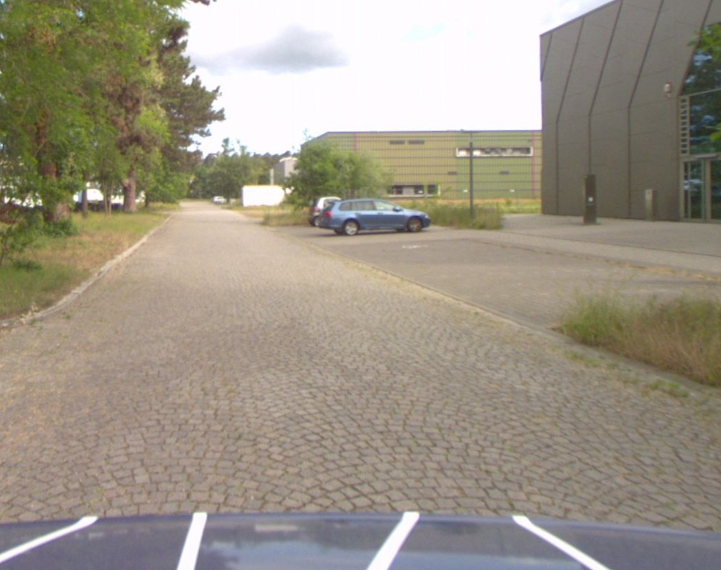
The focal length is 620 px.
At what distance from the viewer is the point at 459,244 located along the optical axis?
849 inches

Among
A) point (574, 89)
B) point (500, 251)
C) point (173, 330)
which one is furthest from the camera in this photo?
point (574, 89)

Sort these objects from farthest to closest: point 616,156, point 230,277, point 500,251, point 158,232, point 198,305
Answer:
point 616,156, point 158,232, point 500,251, point 230,277, point 198,305

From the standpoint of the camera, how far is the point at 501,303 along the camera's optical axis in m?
11.0

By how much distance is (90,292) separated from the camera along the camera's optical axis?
34.7 ft

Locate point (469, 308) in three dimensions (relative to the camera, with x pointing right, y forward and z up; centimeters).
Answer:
(151, 1060, -32)

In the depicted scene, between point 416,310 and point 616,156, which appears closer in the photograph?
point 416,310

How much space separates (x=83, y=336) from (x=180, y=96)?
3423 centimetres

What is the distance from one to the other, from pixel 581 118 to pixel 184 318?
98.7 feet

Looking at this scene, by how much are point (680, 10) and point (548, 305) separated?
866 inches

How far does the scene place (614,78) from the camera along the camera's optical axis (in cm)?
3128

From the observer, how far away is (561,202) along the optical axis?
119 ft

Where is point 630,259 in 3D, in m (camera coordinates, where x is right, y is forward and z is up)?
(5.93, 16.80, 0.74)

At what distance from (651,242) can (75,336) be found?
57.5ft

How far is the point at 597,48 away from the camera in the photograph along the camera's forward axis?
3213cm

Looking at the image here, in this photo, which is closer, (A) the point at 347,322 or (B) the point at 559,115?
(A) the point at 347,322

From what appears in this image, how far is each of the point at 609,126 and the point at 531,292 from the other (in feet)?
74.7

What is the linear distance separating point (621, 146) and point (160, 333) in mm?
28088

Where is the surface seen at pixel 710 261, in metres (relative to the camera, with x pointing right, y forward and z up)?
(7.24, 16.15, 0.66)

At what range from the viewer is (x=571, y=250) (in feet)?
62.0

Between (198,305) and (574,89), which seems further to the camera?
(574,89)

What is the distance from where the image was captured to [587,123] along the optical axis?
3349 centimetres

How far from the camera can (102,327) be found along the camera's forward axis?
25.9ft
